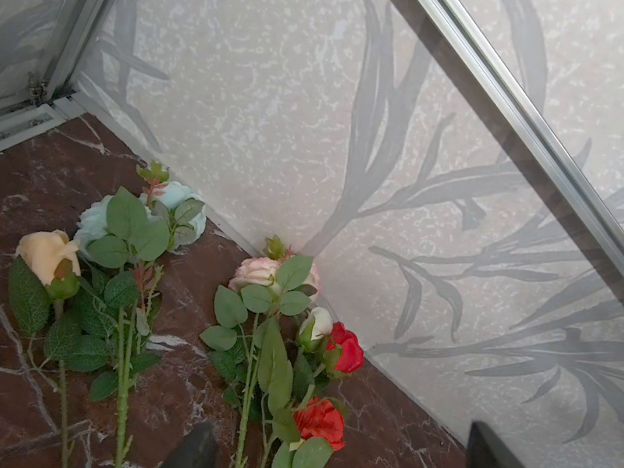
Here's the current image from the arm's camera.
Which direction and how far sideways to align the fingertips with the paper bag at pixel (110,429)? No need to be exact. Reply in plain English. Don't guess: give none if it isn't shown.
none
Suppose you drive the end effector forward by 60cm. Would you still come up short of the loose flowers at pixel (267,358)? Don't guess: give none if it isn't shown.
no
